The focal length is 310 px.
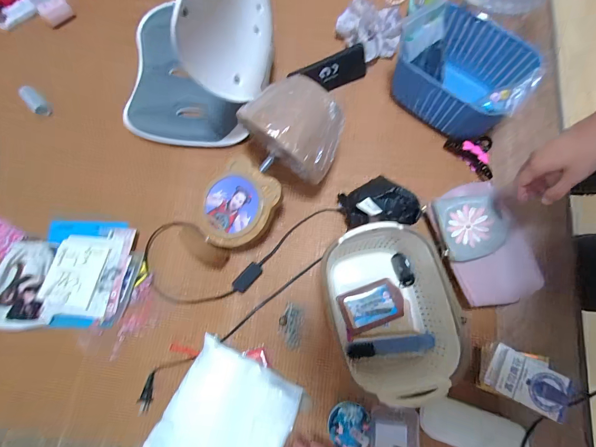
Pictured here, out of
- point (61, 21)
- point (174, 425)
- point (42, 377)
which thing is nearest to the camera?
point (174, 425)

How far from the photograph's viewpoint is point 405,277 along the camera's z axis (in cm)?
54.5

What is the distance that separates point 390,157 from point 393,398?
0.439 meters

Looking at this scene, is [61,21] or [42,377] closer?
[42,377]

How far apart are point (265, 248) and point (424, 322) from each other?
30.4cm

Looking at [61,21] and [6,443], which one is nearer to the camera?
[6,443]

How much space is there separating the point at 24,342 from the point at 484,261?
0.842 metres

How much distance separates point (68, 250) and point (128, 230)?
0.103m

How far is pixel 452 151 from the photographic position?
608 mm

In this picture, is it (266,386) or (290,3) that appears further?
(290,3)

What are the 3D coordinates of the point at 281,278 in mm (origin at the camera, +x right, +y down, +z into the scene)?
(-31, 102, 569)

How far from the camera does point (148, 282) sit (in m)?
0.576

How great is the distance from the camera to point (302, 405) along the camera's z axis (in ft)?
1.664

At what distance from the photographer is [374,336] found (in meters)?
0.514

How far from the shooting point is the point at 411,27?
552mm

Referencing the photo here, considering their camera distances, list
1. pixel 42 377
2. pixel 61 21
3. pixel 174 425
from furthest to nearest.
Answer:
pixel 61 21 → pixel 42 377 → pixel 174 425

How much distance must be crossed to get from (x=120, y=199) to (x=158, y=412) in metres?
0.395

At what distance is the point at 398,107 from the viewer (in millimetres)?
653

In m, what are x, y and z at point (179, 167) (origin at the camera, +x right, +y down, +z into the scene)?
(-0.240, -0.113, 0.627)

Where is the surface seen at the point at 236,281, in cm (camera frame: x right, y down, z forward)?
(-11.2, 10.5, 55.9)

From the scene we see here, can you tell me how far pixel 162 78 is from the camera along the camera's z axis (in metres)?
0.675

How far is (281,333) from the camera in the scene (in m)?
0.537

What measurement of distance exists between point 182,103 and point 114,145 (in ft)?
0.555
